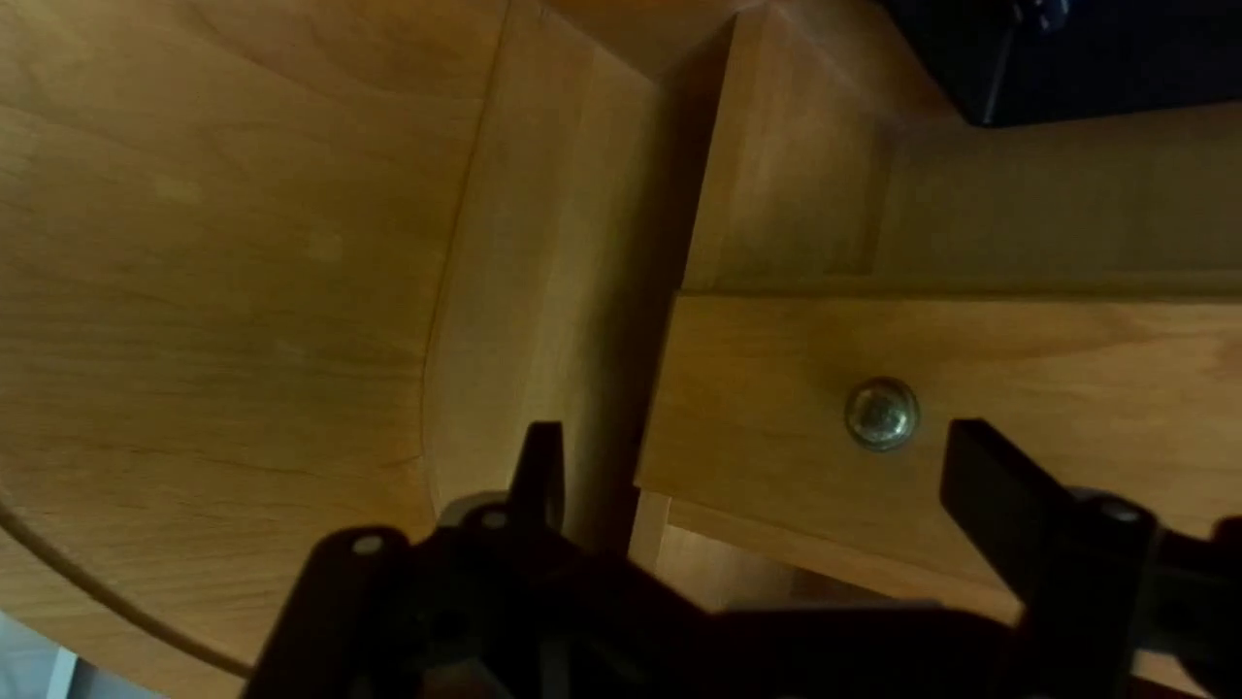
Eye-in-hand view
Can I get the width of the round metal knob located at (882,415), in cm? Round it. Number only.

2

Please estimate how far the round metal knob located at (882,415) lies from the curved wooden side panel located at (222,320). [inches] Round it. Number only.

10

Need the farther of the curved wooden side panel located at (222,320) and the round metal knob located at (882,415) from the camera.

curved wooden side panel

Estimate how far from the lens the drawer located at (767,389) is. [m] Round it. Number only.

0.25

